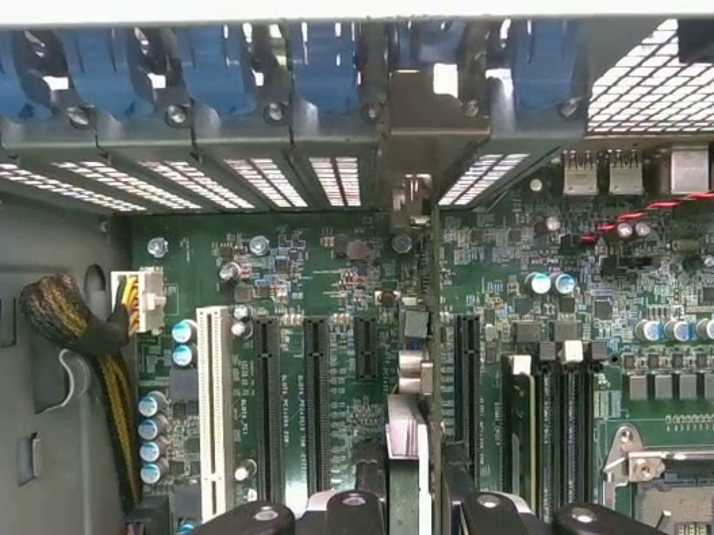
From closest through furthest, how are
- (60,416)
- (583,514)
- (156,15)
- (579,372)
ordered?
(156,15) → (583,514) → (60,416) → (579,372)

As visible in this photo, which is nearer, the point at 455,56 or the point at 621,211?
the point at 455,56

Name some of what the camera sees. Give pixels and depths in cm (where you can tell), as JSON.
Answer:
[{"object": "gpu", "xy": [407, 435]}, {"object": "green motherboard", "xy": [702, 301], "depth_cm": 21.5}]

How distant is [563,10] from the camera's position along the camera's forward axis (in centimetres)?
7.1

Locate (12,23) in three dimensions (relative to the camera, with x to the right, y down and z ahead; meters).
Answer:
(-0.045, -0.032, 0.072)

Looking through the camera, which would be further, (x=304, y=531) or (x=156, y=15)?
(x=304, y=531)

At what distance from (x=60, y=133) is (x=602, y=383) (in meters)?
0.21

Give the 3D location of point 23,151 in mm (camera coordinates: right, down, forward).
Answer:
(-71, -25, 116)

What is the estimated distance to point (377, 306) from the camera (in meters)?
0.22

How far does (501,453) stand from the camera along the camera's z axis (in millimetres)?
215

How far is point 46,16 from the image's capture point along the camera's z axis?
7.2 centimetres

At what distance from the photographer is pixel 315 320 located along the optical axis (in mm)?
210

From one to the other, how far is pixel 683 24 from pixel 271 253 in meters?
0.16

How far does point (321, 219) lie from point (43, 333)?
108mm

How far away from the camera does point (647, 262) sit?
0.20 m

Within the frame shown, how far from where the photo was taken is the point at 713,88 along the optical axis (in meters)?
0.14

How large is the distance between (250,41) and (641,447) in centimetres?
21.3

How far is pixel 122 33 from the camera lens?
97 mm
